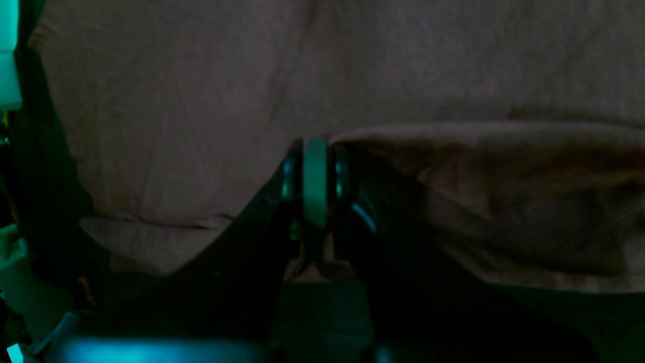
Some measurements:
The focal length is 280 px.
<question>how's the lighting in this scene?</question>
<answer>very dim, with a greenish tint</answer>
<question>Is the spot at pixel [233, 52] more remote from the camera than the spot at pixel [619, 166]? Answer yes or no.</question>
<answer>Yes</answer>
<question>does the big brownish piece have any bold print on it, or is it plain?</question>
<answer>It looks plain, with just some folds and creases.</answer>
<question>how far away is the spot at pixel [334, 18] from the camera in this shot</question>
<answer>About 5.3 inches from the camera.</answer>
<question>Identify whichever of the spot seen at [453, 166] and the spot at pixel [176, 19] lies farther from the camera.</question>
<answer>The spot at pixel [176, 19] is more distant.</answer>
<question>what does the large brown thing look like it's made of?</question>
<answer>fabric</answer>
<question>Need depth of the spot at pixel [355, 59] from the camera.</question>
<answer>It's about 5.3 inches away.</answer>
